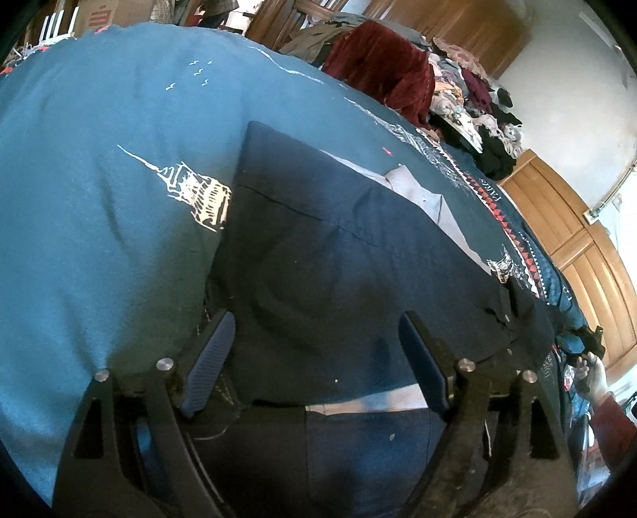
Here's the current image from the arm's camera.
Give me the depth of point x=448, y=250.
9.7 inches
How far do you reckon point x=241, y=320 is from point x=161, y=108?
7.5 inches
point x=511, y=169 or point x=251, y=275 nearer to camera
point x=251, y=275
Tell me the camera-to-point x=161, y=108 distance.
6.0 inches
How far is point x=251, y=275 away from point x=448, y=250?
8.7 inches
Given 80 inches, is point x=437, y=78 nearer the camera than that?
yes
